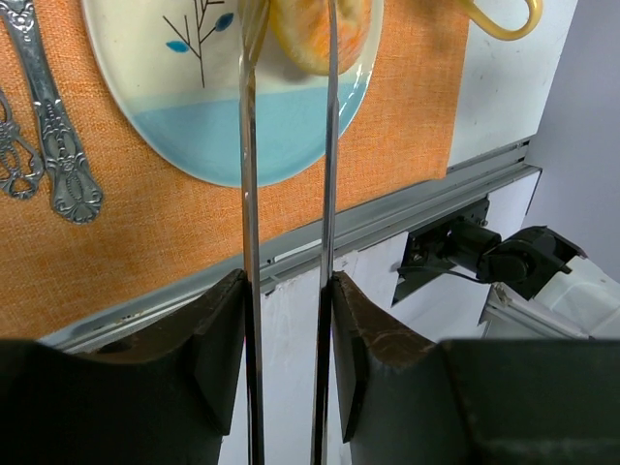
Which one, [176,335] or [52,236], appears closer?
[176,335]

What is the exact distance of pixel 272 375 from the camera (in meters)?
0.41

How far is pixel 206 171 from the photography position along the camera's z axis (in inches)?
9.76

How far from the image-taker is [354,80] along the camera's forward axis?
0.30 meters

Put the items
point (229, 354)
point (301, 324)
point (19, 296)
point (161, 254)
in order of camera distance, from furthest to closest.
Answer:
point (301, 324) > point (161, 254) > point (19, 296) > point (229, 354)

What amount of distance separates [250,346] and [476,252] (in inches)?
16.90

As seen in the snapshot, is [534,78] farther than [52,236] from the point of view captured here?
Yes

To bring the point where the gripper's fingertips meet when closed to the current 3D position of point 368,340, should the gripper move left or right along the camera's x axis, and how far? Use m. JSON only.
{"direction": "right", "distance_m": 0.019}

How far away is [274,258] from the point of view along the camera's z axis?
34.9cm

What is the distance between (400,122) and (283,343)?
0.826 feet

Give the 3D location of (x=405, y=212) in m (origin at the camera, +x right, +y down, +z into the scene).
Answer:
(0.125, -0.029, 0.464)

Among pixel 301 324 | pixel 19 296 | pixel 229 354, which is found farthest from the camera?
pixel 301 324

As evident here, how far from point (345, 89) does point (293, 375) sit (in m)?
0.31

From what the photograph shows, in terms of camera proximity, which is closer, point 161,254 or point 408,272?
point 161,254

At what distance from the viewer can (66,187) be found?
20.2 centimetres

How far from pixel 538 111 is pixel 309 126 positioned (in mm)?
486

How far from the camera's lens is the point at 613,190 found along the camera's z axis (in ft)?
2.03

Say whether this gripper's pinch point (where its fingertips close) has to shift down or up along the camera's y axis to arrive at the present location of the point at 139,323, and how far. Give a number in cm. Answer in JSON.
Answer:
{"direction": "down", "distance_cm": 4.6}

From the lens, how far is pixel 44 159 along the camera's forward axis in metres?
0.19

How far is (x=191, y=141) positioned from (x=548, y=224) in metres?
0.71

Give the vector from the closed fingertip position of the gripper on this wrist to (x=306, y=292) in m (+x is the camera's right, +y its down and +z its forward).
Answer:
(0.009, 0.040, 0.238)

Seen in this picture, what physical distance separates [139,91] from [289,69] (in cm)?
10.5

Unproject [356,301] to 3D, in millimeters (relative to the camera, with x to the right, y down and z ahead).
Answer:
(15, 18, 106)

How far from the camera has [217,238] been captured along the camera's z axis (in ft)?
0.92

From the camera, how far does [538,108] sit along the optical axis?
0.59 meters

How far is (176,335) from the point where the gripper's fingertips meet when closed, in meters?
0.07

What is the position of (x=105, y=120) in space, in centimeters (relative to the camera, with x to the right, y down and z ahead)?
(-10.7, -6.2, 20.4)
